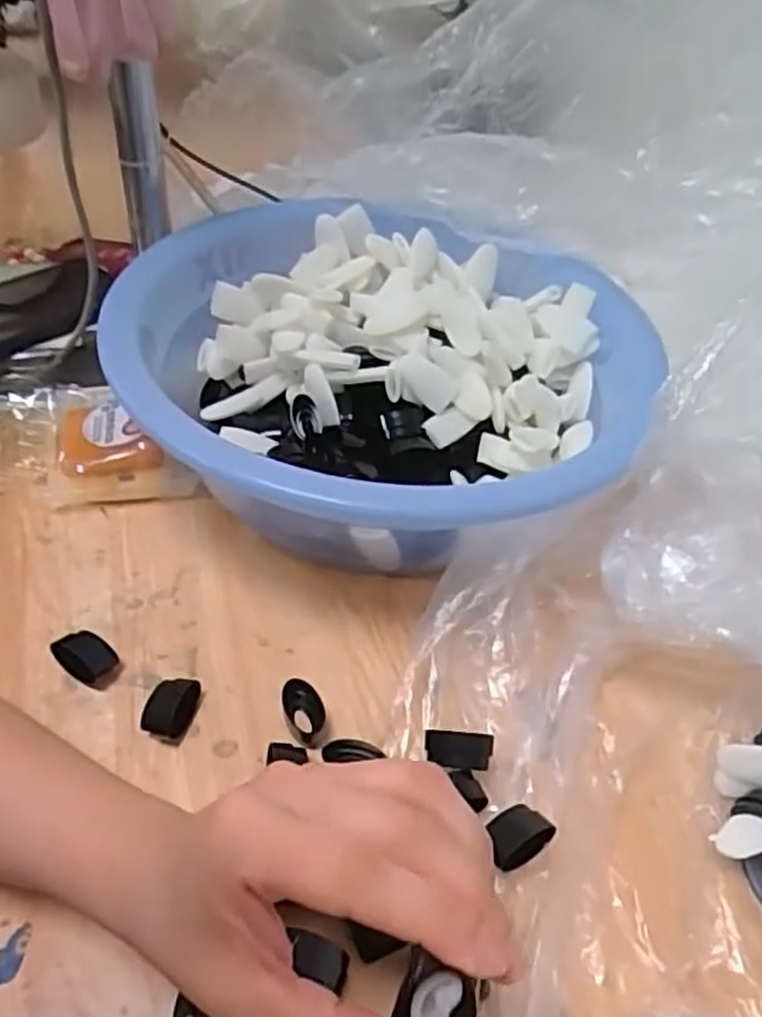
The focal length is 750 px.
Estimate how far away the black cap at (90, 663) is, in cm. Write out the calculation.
Edges: (62, 636), (111, 683)
Actual size ≈ 3.6 cm
Apparent size = √((111 - 62)² + (683 - 636)²) = 68 px
Distance from the camera = focal length × actual size / apparent size = 750 × 3.6 / 68 = 39.7 cm
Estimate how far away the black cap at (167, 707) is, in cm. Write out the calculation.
Edges: (186, 678), (158, 740)
Actual size ≈ 3.5 cm
Apparent size = √((186 - 158)² + (740 - 678)²) = 68 px
Distance from the camera = focal length × actual size / apparent size = 750 × 3.5 / 68 = 38.6 cm
